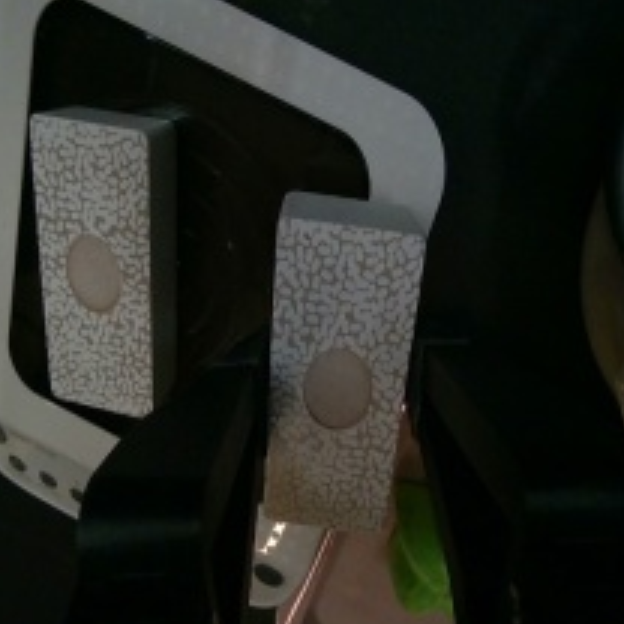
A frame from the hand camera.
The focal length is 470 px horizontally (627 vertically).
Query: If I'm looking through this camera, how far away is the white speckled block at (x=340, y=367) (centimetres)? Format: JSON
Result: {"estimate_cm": 12.4}
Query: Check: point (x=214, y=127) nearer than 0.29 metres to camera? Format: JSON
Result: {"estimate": true}
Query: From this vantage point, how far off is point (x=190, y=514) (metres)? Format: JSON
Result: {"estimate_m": 0.071}
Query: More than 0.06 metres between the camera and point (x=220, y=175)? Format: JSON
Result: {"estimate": true}
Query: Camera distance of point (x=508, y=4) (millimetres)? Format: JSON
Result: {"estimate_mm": 150}
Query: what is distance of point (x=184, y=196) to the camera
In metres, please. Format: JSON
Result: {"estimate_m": 0.153}
